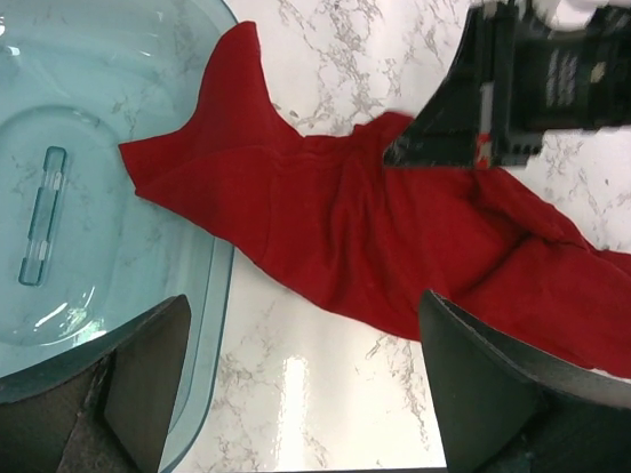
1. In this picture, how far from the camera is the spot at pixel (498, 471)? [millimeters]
87mm.
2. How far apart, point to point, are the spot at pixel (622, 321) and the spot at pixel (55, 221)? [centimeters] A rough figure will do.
53cm.
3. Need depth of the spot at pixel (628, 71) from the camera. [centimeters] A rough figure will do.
23cm.
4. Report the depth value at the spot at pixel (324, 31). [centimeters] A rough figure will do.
45cm.
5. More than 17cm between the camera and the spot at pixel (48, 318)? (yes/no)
Yes.
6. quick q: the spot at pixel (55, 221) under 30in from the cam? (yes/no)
Yes.
